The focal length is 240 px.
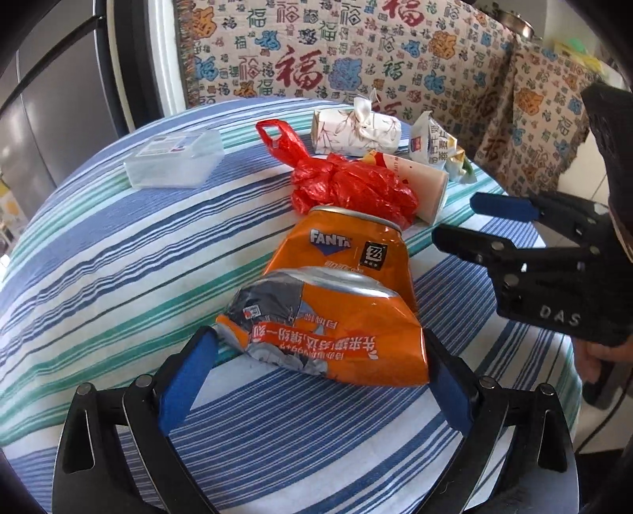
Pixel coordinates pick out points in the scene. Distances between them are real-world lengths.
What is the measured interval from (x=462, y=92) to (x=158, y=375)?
2.730ft

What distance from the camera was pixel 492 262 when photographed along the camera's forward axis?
0.090 metres

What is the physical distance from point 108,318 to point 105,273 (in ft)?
0.122

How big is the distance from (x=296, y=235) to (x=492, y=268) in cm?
9.4

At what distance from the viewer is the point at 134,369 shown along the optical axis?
0.089m

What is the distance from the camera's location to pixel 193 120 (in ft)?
0.884

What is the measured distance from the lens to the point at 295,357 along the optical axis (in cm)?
8.8

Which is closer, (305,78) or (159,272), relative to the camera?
(159,272)

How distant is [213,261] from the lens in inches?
5.20

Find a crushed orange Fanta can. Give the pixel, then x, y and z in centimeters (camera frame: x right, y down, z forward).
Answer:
[336, 308], at (0.8, 1.6, 8.7)

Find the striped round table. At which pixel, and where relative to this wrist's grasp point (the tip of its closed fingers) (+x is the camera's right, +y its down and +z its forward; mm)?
(119, 253), offset (-136, -42, 1)

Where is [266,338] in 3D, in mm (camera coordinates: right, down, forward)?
(-18, 29, 90)

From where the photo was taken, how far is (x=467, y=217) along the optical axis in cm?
17.3

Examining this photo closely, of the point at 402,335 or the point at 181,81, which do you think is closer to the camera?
the point at 402,335

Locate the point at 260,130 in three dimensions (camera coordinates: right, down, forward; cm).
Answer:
(-3.9, -9.7, 15.7)

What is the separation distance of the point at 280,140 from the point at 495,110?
2.572ft

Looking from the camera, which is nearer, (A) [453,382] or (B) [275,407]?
(A) [453,382]

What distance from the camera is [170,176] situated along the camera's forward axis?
0.549 ft

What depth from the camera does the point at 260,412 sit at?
0.087 m
